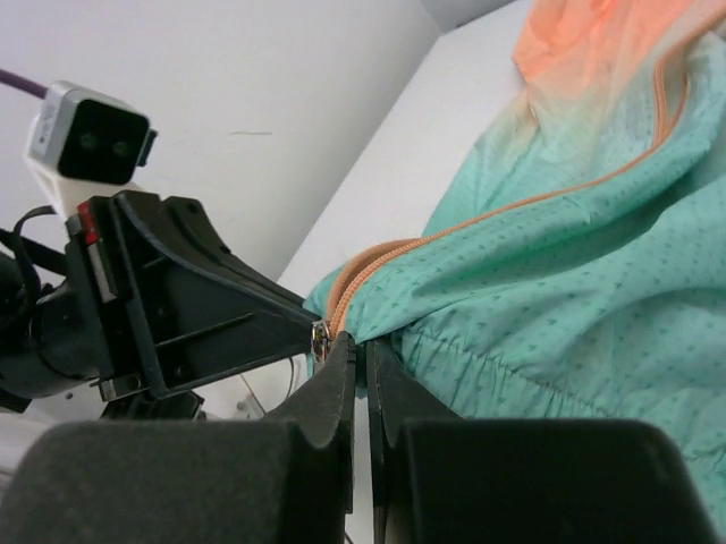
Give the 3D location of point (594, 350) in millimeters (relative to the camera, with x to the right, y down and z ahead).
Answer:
(80, 27, 156)

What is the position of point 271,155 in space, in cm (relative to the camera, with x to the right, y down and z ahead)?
(-17.3, -21.3, 79.5)

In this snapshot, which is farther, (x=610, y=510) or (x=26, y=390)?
(x=26, y=390)

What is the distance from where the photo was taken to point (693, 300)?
0.175 m

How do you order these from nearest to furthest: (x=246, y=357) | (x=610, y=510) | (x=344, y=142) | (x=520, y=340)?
(x=610, y=510)
(x=520, y=340)
(x=246, y=357)
(x=344, y=142)

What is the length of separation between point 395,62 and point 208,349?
0.807 metres

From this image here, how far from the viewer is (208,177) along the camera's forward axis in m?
0.753

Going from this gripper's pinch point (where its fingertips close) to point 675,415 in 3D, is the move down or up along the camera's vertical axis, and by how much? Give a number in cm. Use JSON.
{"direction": "down", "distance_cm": 2.7}

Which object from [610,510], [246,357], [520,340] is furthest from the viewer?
[246,357]

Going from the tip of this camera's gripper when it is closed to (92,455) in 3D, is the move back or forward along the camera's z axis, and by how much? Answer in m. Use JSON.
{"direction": "back", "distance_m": 0.116}

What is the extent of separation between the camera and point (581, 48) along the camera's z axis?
1.405ft

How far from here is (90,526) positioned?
0.030m

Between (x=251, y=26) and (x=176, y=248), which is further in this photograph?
(x=251, y=26)

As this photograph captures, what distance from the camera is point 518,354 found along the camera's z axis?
0.144 m

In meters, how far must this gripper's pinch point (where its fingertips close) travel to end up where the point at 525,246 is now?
0.077

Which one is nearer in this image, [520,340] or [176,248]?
[520,340]

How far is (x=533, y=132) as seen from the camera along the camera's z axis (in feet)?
1.409

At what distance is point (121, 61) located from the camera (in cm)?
66.8

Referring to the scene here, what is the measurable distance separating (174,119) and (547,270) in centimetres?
70.5

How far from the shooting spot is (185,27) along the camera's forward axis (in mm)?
699

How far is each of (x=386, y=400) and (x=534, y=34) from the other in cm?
52.9

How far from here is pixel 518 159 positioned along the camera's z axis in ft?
1.384

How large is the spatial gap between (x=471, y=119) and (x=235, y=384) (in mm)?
485

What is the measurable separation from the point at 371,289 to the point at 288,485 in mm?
121

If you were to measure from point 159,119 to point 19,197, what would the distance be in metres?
0.228

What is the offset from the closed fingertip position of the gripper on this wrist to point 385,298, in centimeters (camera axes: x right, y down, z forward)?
(0.8, -1.5, 0.2)

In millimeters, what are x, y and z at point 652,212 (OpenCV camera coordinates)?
(138, -30, 215)
